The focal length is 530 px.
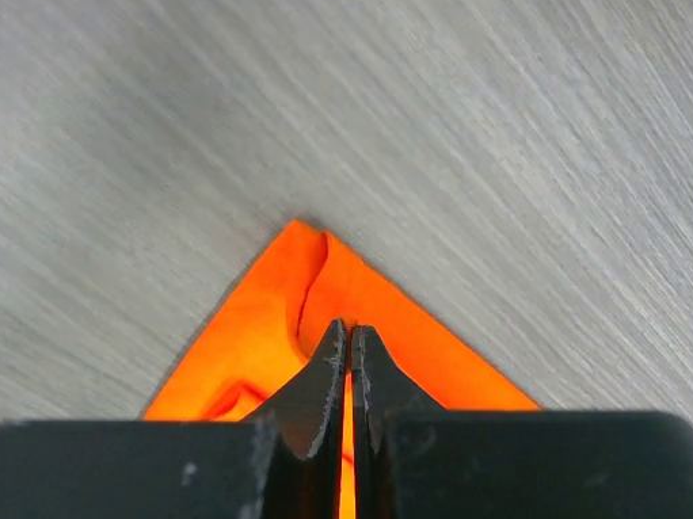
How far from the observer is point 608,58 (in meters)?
0.250

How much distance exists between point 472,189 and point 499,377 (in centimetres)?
10.0

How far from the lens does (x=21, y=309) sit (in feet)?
0.692

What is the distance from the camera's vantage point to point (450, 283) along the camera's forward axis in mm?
255

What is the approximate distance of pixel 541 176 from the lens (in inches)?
10.04

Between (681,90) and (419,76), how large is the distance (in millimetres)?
143

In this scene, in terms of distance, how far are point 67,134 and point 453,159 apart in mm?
158

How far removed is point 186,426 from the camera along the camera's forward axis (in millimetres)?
34

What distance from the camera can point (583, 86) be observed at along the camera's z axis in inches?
9.86

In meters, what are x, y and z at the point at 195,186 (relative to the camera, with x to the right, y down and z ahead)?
(-0.060, -0.029, 0.217)

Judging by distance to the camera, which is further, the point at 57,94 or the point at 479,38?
the point at 479,38

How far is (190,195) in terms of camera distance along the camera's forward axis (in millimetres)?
218

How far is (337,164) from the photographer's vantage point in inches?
9.04

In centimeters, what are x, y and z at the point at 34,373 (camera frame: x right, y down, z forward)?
(-12.6, 4.6, 21.7)

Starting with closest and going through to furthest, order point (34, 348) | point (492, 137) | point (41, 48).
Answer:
point (41, 48)
point (34, 348)
point (492, 137)

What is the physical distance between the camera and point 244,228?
0.740 feet

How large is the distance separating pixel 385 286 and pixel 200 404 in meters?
0.098

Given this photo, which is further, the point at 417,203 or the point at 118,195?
the point at 417,203

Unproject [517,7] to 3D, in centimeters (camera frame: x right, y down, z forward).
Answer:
(7.6, -11.1, 23.4)

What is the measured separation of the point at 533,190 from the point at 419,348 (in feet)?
0.311

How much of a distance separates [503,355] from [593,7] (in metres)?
0.172

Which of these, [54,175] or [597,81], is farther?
[597,81]

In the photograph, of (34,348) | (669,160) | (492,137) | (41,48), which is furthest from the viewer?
(669,160)
